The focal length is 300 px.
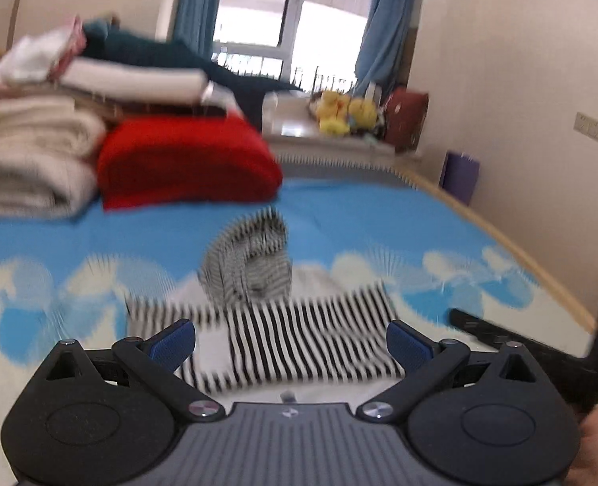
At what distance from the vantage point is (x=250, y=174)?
88.2cm

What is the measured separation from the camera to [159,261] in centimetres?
63.0

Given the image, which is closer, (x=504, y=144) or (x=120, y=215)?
(x=120, y=215)

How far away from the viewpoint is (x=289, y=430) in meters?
0.052

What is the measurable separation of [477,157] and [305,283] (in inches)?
54.79

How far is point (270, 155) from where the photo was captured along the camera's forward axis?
3.003 ft

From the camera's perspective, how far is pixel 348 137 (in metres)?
1.523

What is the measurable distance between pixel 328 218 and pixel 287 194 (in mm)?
201

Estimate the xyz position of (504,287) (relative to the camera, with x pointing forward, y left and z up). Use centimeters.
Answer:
(75.4, -63.9, -13.4)

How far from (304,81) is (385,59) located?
2.135 ft

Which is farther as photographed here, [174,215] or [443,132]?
[443,132]

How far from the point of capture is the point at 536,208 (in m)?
1.128

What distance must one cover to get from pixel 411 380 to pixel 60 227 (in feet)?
3.107

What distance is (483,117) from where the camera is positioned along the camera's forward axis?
130.1 centimetres

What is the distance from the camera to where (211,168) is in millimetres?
827

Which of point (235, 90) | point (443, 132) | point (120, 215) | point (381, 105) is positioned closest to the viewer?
point (120, 215)

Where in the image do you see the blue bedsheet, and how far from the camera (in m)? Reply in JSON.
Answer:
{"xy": [380, 215], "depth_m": 1.046}

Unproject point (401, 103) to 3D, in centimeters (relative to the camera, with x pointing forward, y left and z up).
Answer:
(153.8, -60.5, 82.8)
